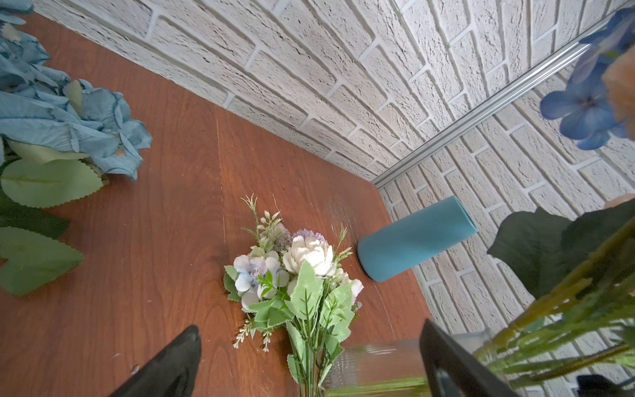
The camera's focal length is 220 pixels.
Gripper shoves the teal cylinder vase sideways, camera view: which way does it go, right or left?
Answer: right
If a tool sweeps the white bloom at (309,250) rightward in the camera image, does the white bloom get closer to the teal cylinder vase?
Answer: yes
